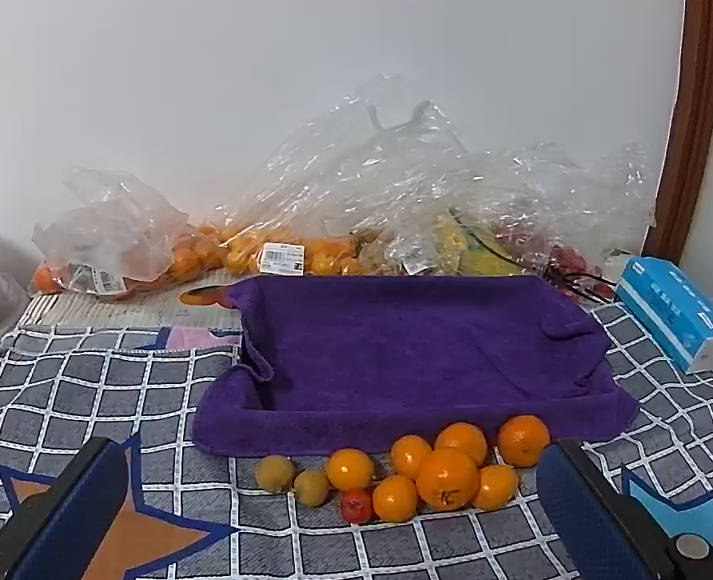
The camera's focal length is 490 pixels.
(1) What is the depth value of pixel (75, 75)?
Solution: 510 mm.
(2) Camera-to-pixel (204, 418) range?
Solution: 351 mm.
(3) Camera distance of pixel (678, 94)?
Solution: 641 mm.
(4) Distance of pixel (341, 78) from the lens?
Solution: 578 mm.
